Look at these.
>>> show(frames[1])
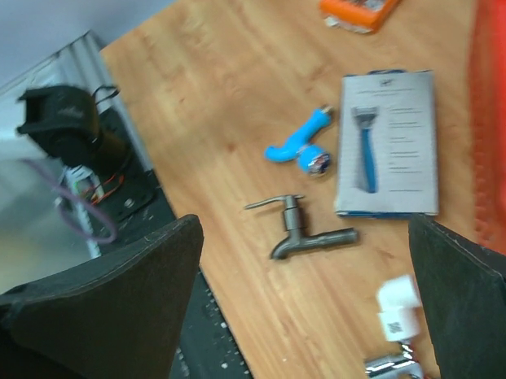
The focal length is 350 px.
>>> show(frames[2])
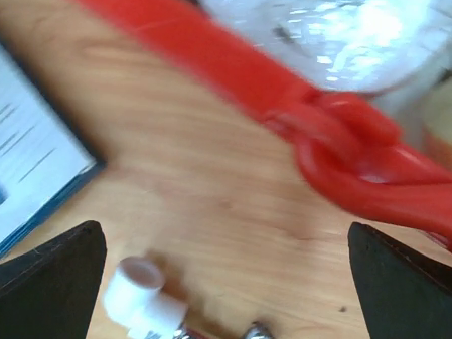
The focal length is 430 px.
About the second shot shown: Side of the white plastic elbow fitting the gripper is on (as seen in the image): right
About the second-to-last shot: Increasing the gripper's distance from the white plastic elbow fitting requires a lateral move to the left.
